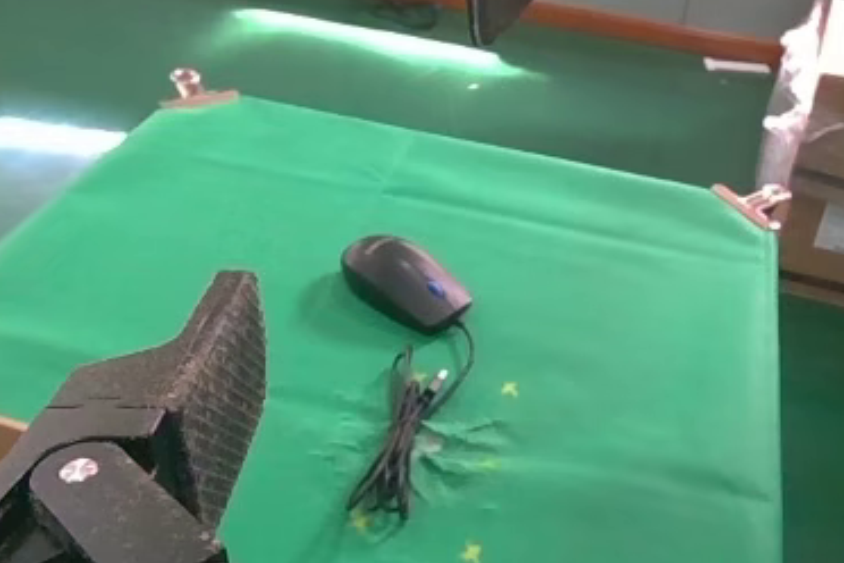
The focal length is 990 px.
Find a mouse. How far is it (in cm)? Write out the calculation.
Pixel: (407, 282)
Opposite edges: (384, 312), (426, 253)
Size in pixels = √((426 − 384)² + (312 − 253)²) = 72 px
Physical size ≈ 5.5 cm
Distance from the camera = focal length × physical size ÷ size in pixels = 990 × 5.5 ÷ 72 = 75.6 cm
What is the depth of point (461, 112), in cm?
264.7
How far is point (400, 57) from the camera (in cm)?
287.8
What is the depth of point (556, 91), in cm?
278.2
